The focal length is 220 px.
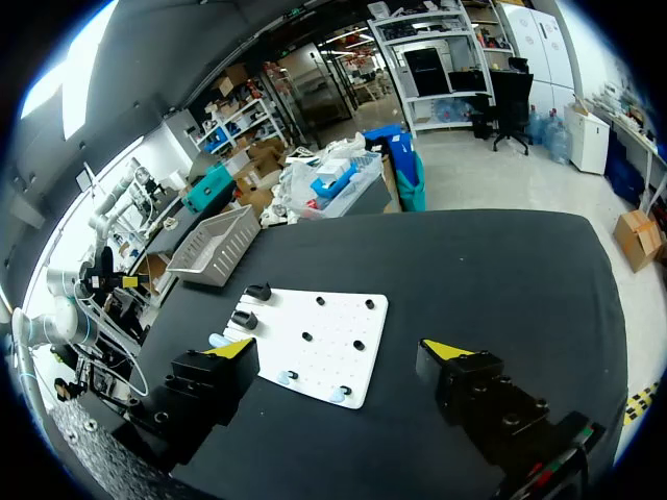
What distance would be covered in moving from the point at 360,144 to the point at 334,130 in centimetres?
365.0

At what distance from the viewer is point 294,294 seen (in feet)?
1.224

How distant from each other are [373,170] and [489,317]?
0.682 meters

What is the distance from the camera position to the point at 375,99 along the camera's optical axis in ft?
13.406

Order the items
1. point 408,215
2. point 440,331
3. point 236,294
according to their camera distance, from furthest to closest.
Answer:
point 236,294
point 408,215
point 440,331

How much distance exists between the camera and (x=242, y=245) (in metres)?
0.561

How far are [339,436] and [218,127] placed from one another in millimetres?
4734

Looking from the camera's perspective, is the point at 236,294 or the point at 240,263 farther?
the point at 240,263

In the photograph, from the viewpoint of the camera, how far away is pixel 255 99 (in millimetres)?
2538

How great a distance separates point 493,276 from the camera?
0.252m

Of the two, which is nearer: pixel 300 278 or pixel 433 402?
pixel 433 402

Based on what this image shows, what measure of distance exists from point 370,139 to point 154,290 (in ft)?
10.504

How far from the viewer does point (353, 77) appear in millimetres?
3746

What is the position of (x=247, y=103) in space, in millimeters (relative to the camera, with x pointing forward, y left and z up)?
(2686, 1481, 2586)

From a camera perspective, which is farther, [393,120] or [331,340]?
[393,120]

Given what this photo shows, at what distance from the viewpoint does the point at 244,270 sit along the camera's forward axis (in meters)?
0.507

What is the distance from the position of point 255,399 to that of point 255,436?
6.2cm

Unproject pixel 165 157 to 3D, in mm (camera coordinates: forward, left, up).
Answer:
(3250, 3731, 2243)

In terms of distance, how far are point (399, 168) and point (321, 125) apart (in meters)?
3.995

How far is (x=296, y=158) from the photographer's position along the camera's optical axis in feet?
4.115

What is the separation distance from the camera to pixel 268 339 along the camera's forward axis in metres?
0.329

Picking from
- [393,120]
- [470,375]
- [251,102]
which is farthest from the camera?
[393,120]

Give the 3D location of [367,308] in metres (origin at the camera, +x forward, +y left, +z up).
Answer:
(0.298, -0.041, -0.066)
